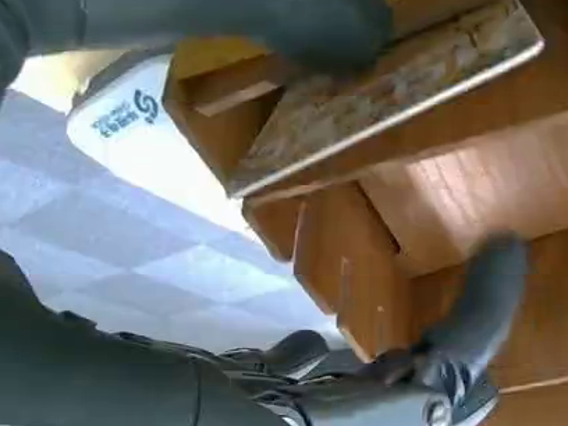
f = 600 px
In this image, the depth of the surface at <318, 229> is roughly 0.19 m.
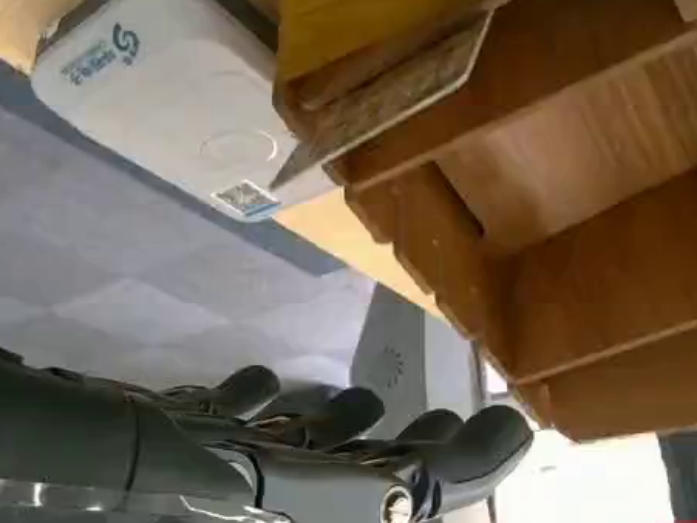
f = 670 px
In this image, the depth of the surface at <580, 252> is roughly 0.24 m.
